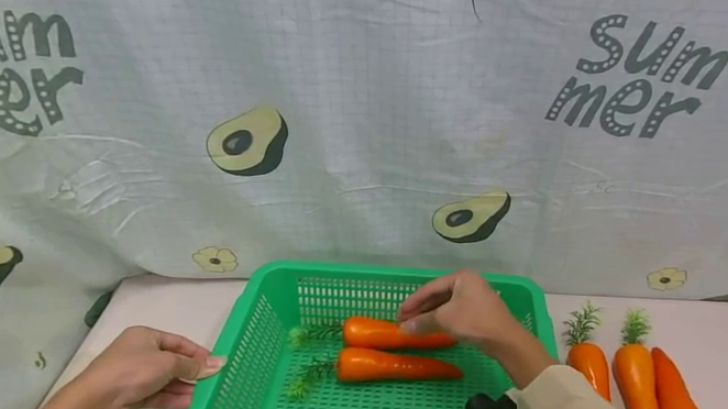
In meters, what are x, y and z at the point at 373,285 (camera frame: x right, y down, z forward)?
(0.013, 0.111, 0.646)

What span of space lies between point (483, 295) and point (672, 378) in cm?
28.6

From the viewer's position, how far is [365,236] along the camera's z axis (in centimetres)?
65.7

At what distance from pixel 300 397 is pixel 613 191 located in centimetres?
44.2

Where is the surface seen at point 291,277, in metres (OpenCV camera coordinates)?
(-0.086, 0.099, 0.650)

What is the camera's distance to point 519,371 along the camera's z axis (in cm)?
44.4

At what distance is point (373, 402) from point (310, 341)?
113mm

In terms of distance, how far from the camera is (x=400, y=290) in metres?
0.646

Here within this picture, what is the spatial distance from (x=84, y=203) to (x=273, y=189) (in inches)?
7.64

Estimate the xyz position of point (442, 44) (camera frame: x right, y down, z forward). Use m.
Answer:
(0.074, -0.166, 0.491)

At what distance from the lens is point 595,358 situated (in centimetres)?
59.3

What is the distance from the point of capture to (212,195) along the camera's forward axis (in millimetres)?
637

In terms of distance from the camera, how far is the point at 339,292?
0.652 metres

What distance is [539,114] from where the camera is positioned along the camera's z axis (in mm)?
529

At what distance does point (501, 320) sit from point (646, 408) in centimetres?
23.9

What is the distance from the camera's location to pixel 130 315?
2.294 ft

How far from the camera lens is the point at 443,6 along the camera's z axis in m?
0.468

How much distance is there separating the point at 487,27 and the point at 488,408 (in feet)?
1.273
